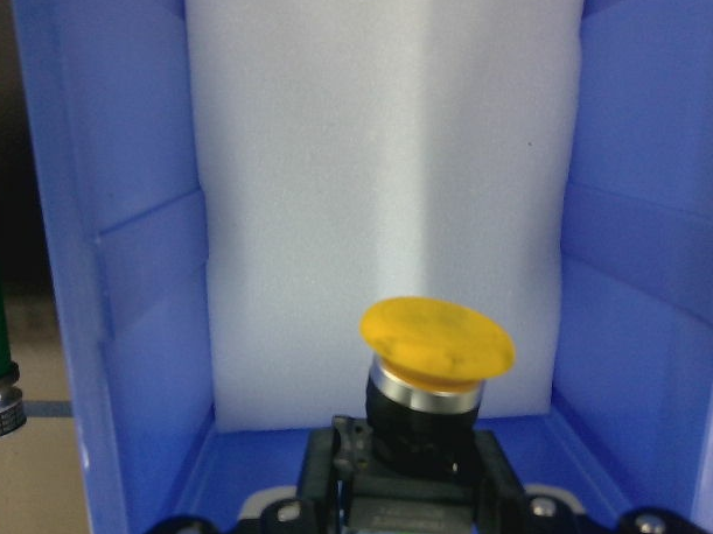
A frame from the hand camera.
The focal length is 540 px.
Q1. Tell me the distance between the camera and point (x=703, y=316). Use inches.
A1. 6.7

Q2. Is point (x=652, y=521) farther from the camera than point (x=579, y=336), or is it the other way around?
A2. point (x=579, y=336)

Q3. Checking: how far is point (x=701, y=114) from my camera right now, in inches?
A3. 6.6

Q4. What's the distance between point (x=198, y=231) and point (x=701, y=114), in inches?
A4. 7.7

Q5. Would point (x=389, y=522) be more than 7 inches from the camera in this shot? (yes/no)
A5. no

Q6. Can you tell how far point (x=198, y=231) is from the camera, in inches?
A6. 9.6

Q7. What's the z-distance of point (x=288, y=34) from the camera, in inches?
A7. 9.3

